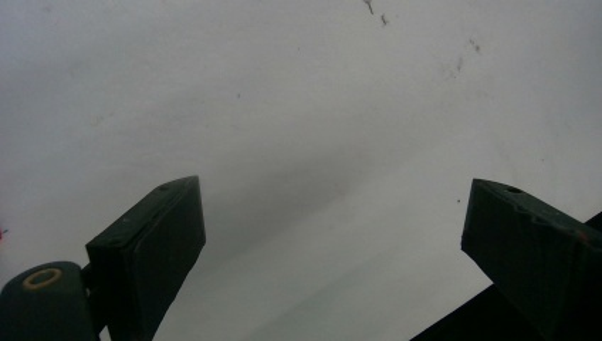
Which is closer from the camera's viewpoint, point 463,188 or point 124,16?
point 124,16

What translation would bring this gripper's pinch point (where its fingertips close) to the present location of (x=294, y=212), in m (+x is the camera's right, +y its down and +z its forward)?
(-0.013, 0.012, 0.033)

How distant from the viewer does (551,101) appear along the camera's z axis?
0.558 ft

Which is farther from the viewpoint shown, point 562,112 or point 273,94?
point 562,112

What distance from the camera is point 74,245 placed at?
0.426ft

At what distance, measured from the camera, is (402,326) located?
0.536 feet

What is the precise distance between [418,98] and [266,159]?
0.082 m

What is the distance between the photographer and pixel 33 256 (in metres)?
0.127

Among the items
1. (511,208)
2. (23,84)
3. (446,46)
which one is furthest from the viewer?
(446,46)

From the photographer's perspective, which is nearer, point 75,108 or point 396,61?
point 75,108

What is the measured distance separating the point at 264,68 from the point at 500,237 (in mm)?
110

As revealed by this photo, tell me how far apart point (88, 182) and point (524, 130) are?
0.714 ft

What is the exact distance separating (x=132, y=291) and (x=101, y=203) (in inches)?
3.45

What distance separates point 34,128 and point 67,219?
39 millimetres

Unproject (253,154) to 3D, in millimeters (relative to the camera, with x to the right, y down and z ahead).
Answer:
(-22, -8, 141)

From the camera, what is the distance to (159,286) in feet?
0.230

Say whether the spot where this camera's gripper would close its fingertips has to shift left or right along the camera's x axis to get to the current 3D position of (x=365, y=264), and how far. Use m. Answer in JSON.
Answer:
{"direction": "right", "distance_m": 0.023}

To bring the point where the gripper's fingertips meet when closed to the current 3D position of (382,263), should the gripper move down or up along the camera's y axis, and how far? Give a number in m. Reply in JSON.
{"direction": "down", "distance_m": 0.040}

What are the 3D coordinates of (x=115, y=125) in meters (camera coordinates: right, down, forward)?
(-0.078, -0.019, 0.129)

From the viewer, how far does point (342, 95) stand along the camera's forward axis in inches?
5.77

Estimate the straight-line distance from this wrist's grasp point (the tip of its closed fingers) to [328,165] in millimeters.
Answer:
36

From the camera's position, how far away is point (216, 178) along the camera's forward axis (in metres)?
0.139

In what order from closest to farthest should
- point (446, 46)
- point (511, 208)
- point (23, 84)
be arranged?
1. point (511, 208)
2. point (23, 84)
3. point (446, 46)

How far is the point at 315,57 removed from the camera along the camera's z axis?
142mm

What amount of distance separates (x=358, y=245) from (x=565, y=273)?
0.097 m

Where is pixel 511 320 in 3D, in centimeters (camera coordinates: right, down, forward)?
(12.0, 8.5, 17.4)

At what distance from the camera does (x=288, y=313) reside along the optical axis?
0.494ft
